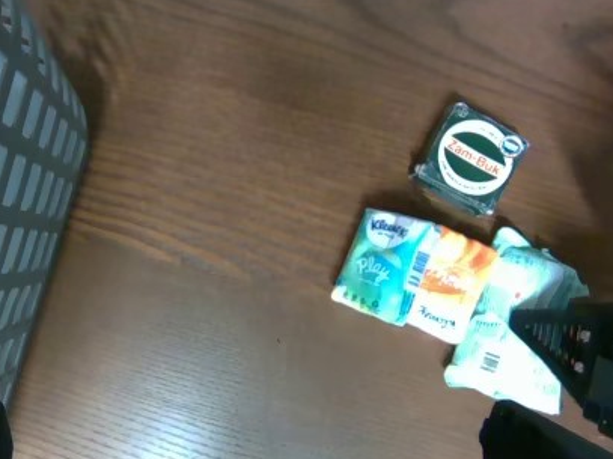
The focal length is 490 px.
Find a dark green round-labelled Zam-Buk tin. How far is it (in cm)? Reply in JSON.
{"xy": [476, 149], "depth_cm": 35.8}
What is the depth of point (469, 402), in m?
0.375
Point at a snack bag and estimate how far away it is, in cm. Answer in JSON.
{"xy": [464, 261], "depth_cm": 35.1}
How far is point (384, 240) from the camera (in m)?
0.346
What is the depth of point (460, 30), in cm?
38.7
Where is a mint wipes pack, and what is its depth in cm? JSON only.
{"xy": [383, 270], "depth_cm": 34.0}
